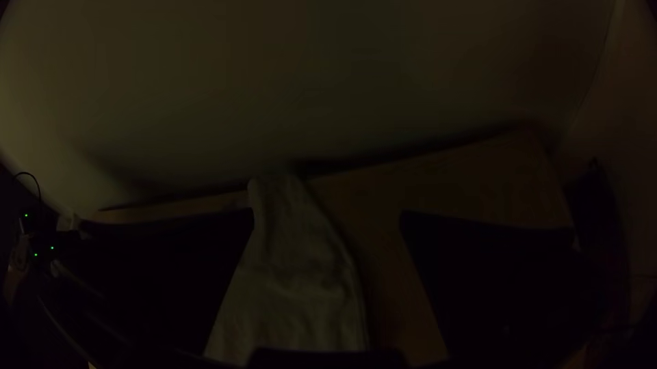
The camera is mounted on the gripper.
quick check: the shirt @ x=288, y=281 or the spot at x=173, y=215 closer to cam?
shirt @ x=288, y=281
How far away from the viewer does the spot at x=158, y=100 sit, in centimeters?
23.2
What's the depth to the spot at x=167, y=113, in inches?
9.9
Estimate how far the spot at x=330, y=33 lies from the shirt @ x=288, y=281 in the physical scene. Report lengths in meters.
0.283
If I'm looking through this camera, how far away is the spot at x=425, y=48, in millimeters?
214
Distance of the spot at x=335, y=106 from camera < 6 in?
No
